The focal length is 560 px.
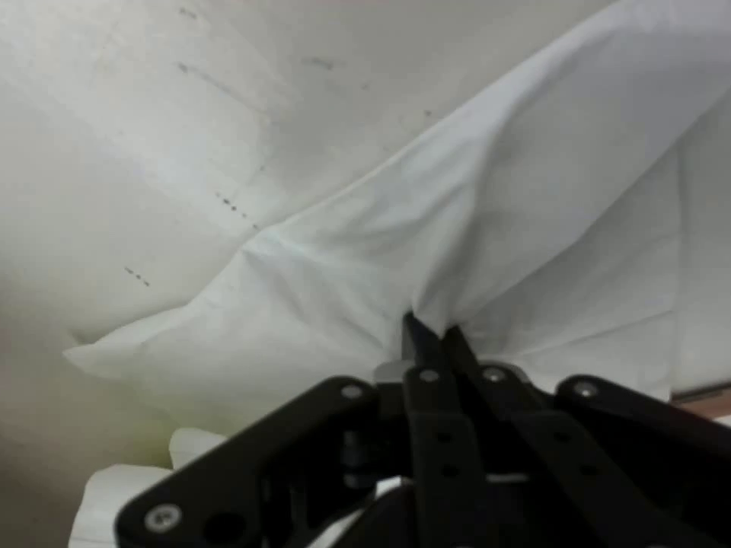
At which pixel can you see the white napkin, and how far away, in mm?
[329,297], 163 mm

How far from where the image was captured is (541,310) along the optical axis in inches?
6.61

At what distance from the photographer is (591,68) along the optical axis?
0.422ft

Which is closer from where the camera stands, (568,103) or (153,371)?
(568,103)

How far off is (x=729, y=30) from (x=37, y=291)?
0.625 feet

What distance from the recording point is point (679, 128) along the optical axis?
5.40 inches

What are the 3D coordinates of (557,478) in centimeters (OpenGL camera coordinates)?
(3.0, -3.2, -8.9)

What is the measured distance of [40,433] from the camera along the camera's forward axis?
206mm

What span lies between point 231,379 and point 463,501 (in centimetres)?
11.7

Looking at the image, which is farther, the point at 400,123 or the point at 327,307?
the point at 327,307

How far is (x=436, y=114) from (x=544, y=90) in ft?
0.081

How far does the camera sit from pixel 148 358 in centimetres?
17.9

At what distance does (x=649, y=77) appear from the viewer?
12.9 cm

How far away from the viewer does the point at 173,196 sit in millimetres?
147

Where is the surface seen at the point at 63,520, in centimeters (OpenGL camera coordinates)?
(-13.6, -11.2, -24.4)

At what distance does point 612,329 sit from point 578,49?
86mm

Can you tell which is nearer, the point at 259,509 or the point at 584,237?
the point at 259,509

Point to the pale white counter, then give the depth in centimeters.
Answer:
[16, 167], 14.0 centimeters

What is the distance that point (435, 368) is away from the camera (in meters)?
0.131
